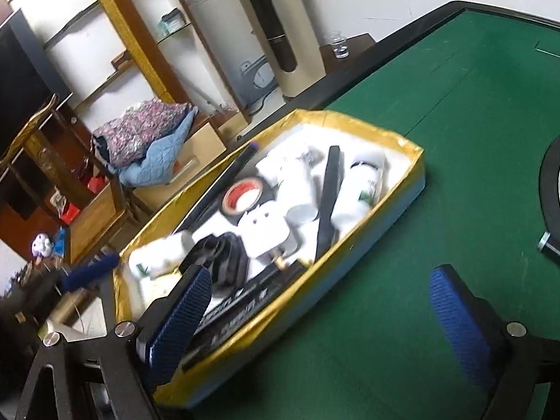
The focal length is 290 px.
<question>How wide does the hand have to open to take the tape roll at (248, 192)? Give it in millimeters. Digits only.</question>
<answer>52</answer>
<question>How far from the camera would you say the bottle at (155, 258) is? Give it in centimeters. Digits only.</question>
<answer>22.9</answer>
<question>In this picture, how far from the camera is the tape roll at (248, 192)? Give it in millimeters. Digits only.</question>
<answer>272</answer>
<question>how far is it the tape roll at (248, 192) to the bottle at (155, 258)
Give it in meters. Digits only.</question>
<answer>0.109</answer>
